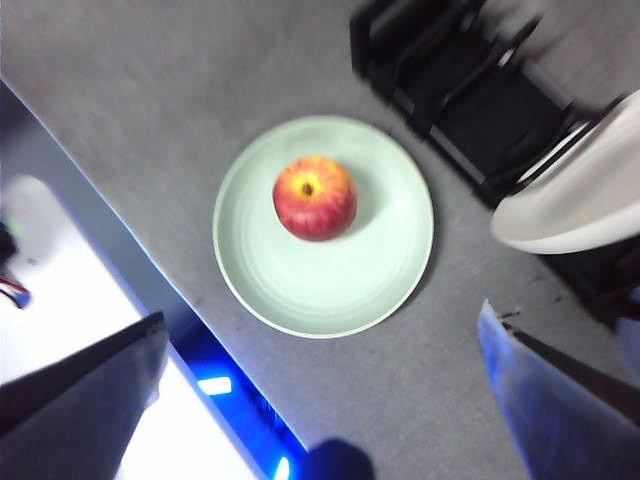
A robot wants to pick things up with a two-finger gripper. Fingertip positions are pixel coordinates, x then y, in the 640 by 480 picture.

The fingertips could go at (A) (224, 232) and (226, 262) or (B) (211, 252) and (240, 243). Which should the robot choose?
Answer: B

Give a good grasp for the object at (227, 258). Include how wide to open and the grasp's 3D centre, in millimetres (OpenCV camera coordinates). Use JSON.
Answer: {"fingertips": [[208, 208], [250, 207]], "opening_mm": 41, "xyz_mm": [-96, -30, 439]}

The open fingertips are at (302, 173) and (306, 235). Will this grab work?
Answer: No

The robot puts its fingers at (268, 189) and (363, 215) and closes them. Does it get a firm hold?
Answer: Yes

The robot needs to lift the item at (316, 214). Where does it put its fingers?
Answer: [[269, 224], [362, 180]]

